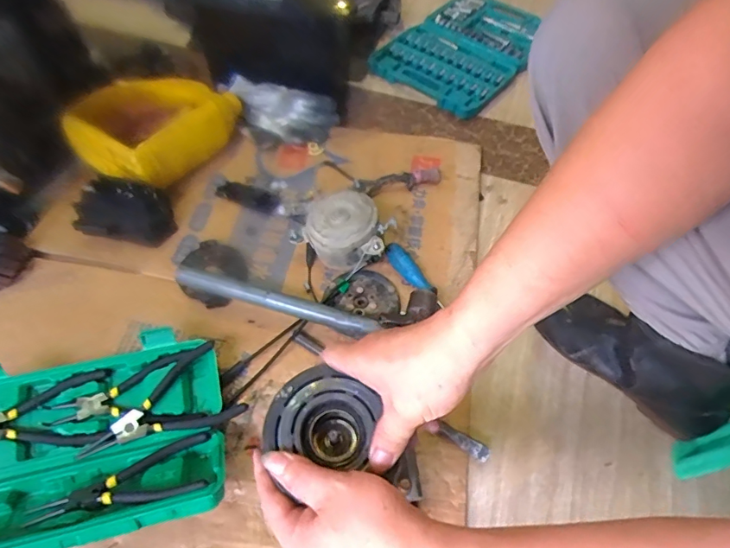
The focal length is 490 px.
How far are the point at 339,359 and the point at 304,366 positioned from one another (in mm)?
277

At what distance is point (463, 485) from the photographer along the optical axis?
21.50 inches

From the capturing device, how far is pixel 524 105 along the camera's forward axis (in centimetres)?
97.6

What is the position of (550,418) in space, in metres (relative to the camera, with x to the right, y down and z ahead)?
(0.229, 0.178, 0.603)

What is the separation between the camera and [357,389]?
1.238ft

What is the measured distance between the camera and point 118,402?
55.1 centimetres

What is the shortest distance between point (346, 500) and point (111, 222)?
0.531 meters

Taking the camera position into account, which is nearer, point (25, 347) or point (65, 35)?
point (25, 347)

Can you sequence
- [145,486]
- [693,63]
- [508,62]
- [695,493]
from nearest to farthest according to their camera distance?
[693,63] < [145,486] < [695,493] < [508,62]

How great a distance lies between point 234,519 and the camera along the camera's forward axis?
20.42 inches

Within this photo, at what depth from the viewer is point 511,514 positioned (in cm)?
54.4

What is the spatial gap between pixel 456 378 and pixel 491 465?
12.14 inches

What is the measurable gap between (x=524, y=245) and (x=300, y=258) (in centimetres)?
47.4

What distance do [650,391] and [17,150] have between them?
910 mm

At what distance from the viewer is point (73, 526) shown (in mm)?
430

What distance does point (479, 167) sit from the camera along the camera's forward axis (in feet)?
2.750

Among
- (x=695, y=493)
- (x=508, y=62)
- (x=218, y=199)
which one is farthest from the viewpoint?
(x=508, y=62)

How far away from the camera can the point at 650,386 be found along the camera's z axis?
54.0 centimetres

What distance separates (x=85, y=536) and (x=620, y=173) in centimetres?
50.7

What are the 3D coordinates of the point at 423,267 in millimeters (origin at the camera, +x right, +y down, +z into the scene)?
(87, -10, 724)

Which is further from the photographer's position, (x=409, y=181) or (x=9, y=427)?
(x=409, y=181)

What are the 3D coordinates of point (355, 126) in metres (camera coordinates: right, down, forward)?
(-0.018, -0.276, 0.915)

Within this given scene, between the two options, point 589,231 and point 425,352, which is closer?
point 589,231
